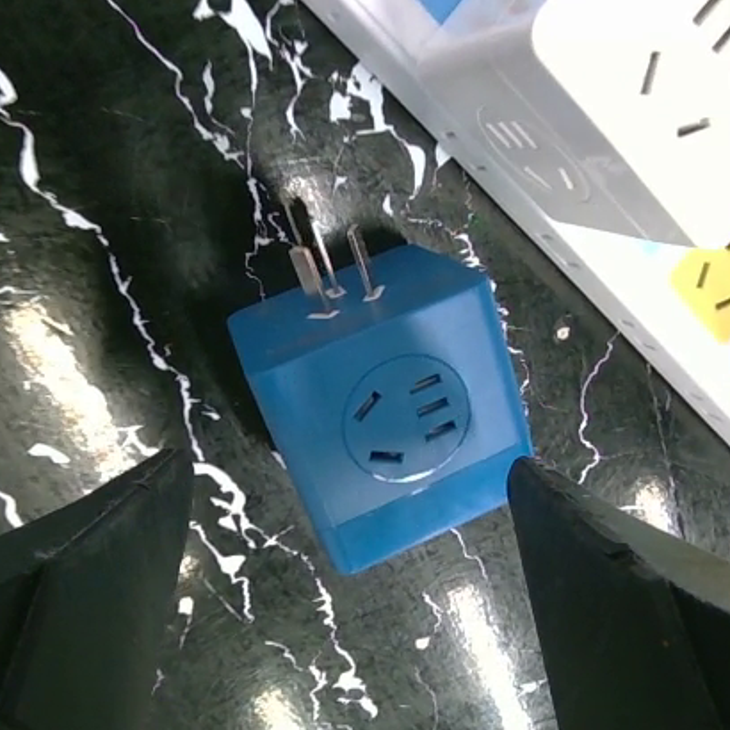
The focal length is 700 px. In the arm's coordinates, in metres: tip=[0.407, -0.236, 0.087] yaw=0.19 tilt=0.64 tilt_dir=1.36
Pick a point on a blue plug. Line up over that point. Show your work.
Blue plug: pixel (383, 383)
Going straight down, the gripper lands at: (339, 451)
Error right in the image ~ 0.010 m
Error up in the image ~ 0.016 m
Image right, in the arm's axes = (cos(yaw), sin(yaw)) = (cos(0.19), sin(0.19)) = (0.982, 0.189)
Image up, in the arm's axes = (-sin(yaw), cos(yaw)) = (-0.189, 0.982)
Move = error right * image right + error up * image up = 0.010 * (0.982, 0.189) + 0.016 * (-0.189, 0.982) = (0.007, 0.018) m
New position = tip + move = (0.407, -0.236) + (0.007, 0.018) = (0.414, -0.218) m
Length of the move = sqrt(0.007**2 + 0.018**2) = 0.019 m
Already lined up (within 0.02 m)? 0.019 < 0.02, so yes
